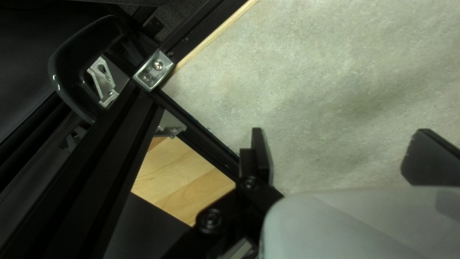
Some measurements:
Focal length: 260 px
Depth reading at the metal bracket at (157, 67) (mm)? Return JSON. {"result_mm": 229}
Compute the real length of the metal bracket at (157, 67). (Unit: mm) Return JSON. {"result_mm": 34}
